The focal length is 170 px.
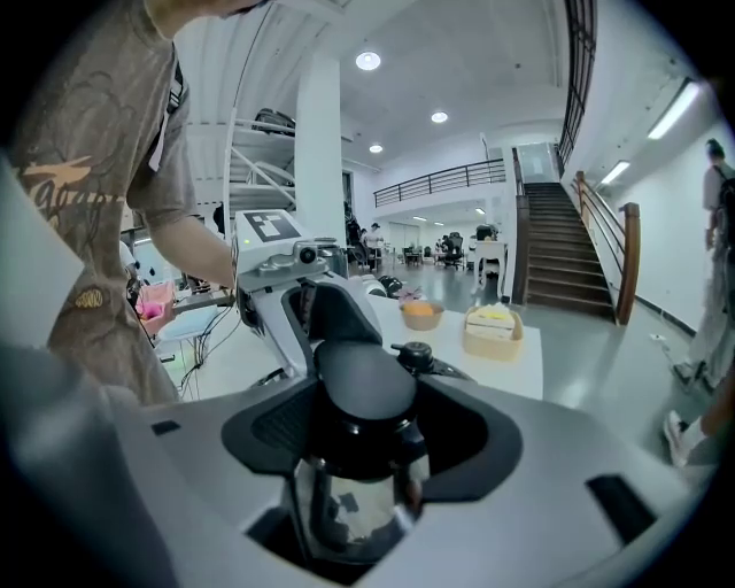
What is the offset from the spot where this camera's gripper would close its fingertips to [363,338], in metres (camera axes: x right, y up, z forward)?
(0.003, 0.008, 0.054)

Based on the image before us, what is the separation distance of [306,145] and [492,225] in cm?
264.3

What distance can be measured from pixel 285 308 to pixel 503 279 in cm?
264.4

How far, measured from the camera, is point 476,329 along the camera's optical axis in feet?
0.950

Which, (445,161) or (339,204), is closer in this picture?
(339,204)

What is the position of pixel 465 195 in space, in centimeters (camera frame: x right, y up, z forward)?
(334.2, 322.9, 500.8)

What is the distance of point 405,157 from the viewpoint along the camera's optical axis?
611.6 centimetres

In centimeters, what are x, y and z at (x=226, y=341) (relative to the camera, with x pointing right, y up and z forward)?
(-38.8, -14.1, 38.9)

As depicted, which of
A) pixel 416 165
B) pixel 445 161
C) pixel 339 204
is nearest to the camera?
pixel 339 204

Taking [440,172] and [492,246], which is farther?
[440,172]

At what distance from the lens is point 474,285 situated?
7.461 feet

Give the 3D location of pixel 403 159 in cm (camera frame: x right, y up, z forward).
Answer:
(152.0, 554.8, 619.6)

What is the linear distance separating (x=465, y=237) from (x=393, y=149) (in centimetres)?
469.5

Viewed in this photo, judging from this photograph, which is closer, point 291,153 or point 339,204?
point 339,204

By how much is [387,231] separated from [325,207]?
6926 millimetres

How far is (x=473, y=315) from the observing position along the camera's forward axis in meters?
0.292

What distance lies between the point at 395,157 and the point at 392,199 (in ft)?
6.230

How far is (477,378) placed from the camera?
0.231 meters

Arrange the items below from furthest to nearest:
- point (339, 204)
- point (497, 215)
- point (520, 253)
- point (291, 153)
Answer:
point (497, 215) → point (520, 253) → point (291, 153) → point (339, 204)

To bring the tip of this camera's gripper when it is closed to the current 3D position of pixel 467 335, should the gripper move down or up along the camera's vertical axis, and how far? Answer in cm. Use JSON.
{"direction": "down", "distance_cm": 3.0}

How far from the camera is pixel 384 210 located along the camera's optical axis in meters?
7.382

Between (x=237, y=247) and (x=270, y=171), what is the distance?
1.352 metres

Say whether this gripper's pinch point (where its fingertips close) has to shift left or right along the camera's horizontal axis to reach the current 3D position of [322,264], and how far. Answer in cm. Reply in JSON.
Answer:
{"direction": "left", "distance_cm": 4.6}

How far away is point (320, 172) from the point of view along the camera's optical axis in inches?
37.30

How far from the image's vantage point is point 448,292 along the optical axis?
258.6cm

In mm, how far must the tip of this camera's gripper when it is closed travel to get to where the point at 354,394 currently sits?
24

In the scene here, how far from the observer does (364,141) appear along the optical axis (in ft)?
17.886
